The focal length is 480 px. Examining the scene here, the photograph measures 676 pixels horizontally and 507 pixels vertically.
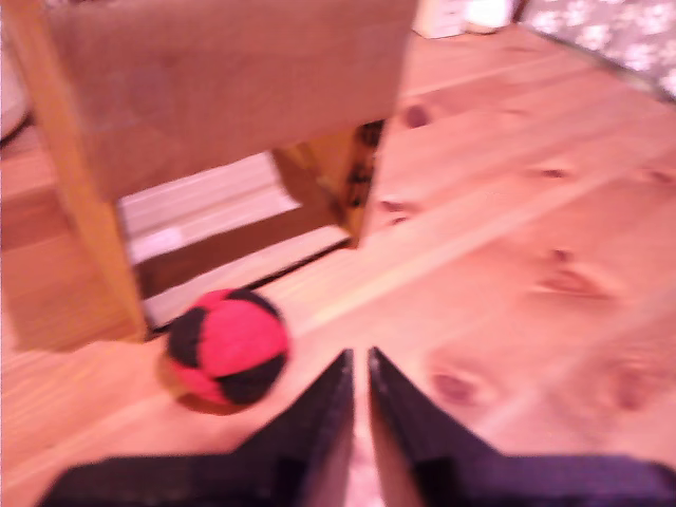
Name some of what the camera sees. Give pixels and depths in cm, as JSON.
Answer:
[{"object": "tower", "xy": [212, 86], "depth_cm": 17.6}, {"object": "footbag", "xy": [227, 346], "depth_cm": 21.6}]

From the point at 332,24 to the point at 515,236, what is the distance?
22.8cm

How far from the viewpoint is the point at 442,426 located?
86 mm

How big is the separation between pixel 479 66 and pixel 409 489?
0.568 meters

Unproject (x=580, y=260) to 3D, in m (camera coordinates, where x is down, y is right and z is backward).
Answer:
(0.002, 0.174, -0.349)

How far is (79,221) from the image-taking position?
0.268 meters

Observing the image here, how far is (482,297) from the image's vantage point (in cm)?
31.2

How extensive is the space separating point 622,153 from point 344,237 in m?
0.316

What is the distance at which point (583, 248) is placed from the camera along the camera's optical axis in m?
0.359

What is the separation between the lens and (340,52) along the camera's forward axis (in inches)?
8.00

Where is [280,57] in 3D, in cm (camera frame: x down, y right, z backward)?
(-7.8, -2.4, -18.6)

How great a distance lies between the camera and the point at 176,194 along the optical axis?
27.9 cm

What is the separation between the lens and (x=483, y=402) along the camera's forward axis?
0.260m

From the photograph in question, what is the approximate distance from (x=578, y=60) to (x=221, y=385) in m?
0.610

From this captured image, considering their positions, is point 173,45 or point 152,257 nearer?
point 173,45

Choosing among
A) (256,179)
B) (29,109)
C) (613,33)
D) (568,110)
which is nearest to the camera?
(256,179)

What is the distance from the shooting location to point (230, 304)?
22.8 centimetres

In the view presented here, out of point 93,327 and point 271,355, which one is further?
point 93,327
